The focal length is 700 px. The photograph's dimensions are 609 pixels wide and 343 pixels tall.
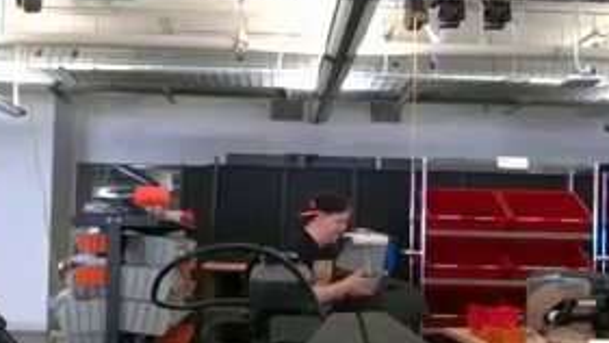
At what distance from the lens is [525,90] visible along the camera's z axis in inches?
174.79

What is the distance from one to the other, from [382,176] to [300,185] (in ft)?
1.677

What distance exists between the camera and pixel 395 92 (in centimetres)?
457.0

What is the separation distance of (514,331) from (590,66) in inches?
94.75

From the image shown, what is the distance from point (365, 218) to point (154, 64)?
5.445ft

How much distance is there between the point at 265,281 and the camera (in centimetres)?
63.5

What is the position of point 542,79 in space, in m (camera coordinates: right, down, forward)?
(1.430, -0.547, 4.284)

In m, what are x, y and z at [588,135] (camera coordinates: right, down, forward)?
(1.793, -0.219, 4.488)

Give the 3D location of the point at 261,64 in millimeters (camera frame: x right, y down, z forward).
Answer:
(-281, -672, 4481)

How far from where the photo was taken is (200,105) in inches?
180.72

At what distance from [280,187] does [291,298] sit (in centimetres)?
366.3

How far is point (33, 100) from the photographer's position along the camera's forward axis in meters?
4.629

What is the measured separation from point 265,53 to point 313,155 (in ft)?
2.364

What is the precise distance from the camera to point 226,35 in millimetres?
4483

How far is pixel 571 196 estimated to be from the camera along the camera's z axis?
363.5cm

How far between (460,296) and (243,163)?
157.2 cm

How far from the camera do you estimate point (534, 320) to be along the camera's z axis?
247.5cm

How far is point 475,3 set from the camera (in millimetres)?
4172
